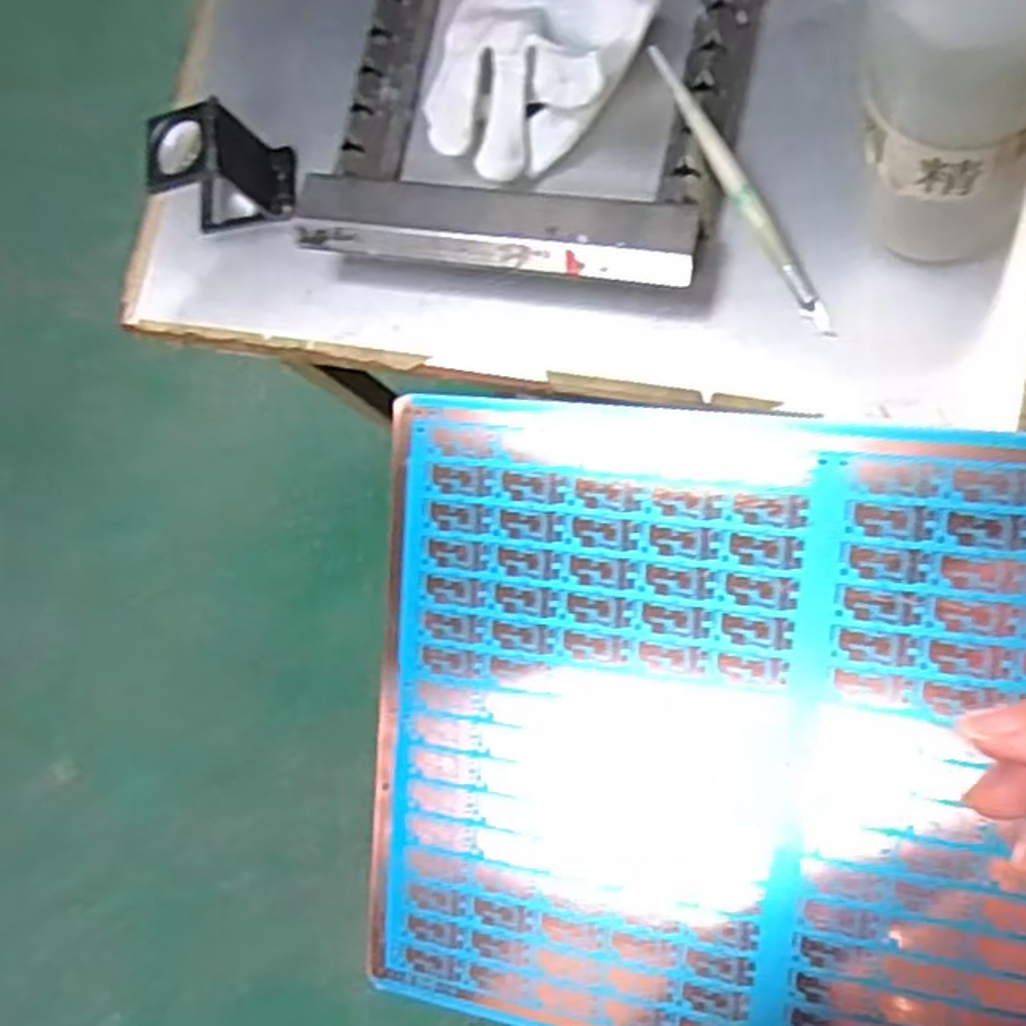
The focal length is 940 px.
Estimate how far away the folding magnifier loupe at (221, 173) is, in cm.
47.7
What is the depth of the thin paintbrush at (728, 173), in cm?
42.6
